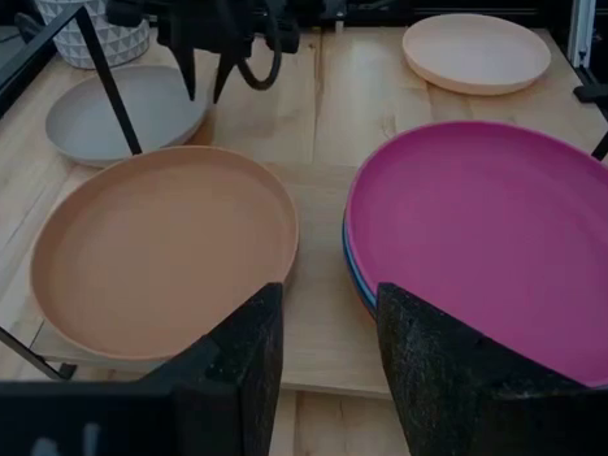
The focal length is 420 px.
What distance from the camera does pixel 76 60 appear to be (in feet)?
1.891

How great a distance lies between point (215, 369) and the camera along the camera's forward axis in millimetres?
62

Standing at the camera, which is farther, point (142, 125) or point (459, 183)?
point (142, 125)

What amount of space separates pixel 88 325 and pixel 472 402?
0.274 meters

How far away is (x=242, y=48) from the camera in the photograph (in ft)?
1.261

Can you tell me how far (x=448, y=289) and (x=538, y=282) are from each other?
2.37 inches

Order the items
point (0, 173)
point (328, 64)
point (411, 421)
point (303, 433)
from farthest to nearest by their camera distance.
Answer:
point (328, 64) > point (0, 173) > point (303, 433) > point (411, 421)

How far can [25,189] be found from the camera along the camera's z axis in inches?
16.64

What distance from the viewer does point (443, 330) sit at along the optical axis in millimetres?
77

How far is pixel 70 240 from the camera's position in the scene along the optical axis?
0.307 metres

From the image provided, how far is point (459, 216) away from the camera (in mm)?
300

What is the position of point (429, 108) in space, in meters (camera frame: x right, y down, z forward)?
(0.150, -0.143, 0.508)

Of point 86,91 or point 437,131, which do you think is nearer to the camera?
point 437,131

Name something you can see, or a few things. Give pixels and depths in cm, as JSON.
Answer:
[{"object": "greyish white plate", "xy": [168, 109], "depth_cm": 50.9}]

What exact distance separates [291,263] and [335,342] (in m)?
0.061

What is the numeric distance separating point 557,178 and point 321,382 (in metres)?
0.224

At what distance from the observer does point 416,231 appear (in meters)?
0.287

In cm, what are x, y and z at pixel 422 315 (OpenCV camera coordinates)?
(2.4, 1.7, 8.4)
